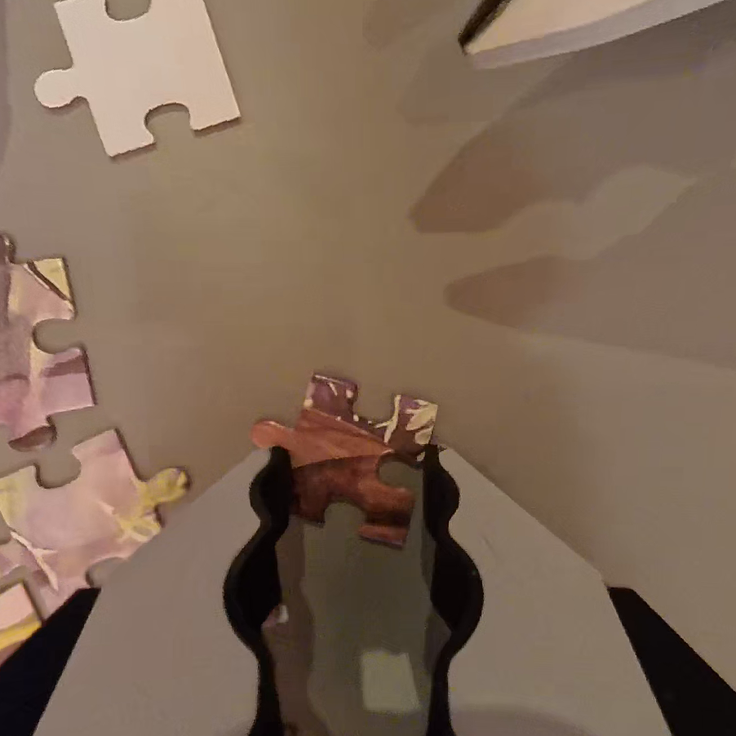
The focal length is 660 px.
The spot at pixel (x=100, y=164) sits 16.3 centimeters from the camera.
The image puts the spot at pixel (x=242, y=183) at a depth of 16.5 centimeters.
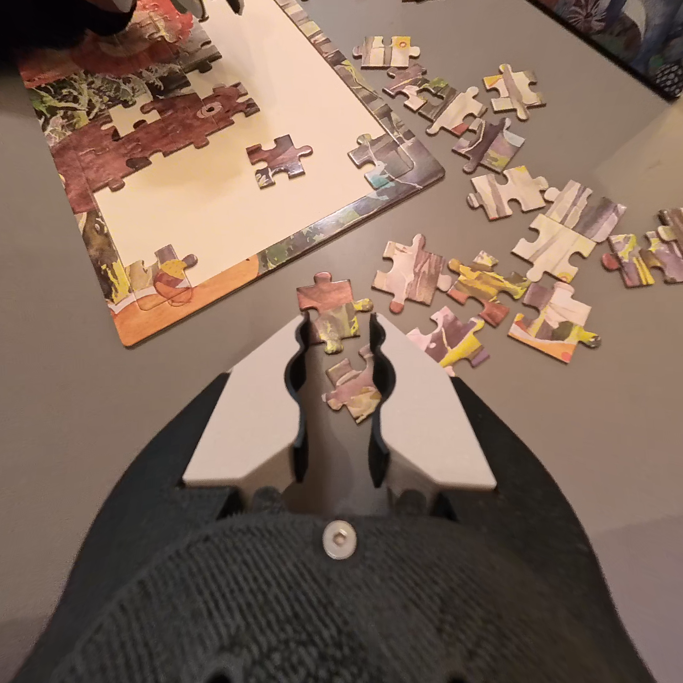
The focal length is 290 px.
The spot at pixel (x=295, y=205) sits 17.8 centimeters from the camera.
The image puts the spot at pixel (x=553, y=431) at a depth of 13.5 centimeters.
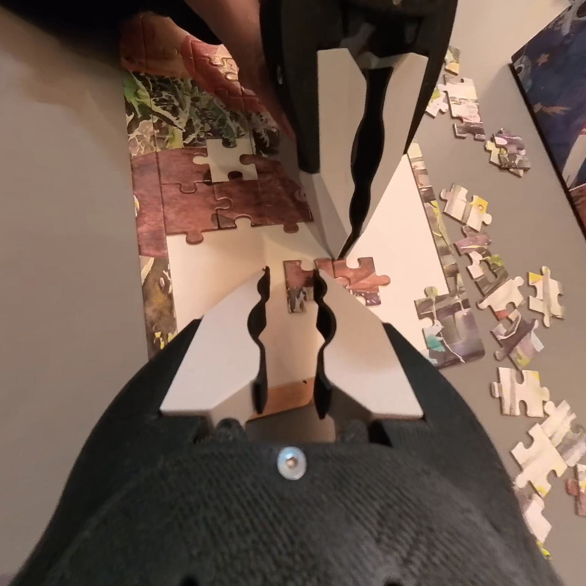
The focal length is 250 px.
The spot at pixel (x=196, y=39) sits 18.3 centimeters from the camera.
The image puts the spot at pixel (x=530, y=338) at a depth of 18.6 centimeters.
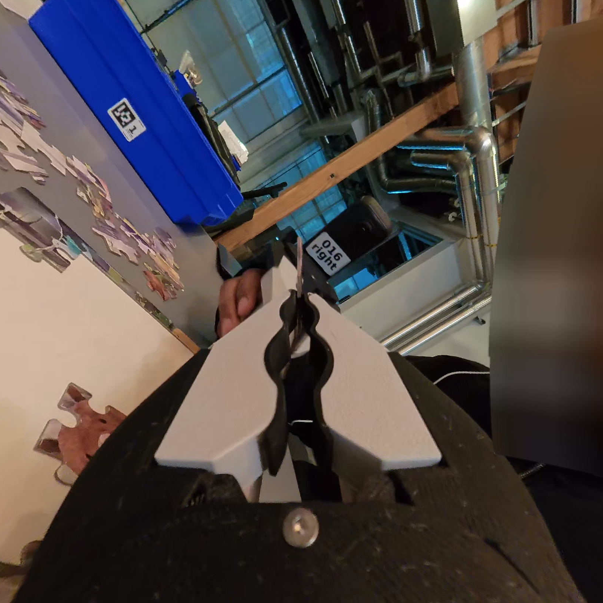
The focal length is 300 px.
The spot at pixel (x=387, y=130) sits 281.8 centimeters from the camera.
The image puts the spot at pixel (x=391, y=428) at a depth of 6.9 centimeters.
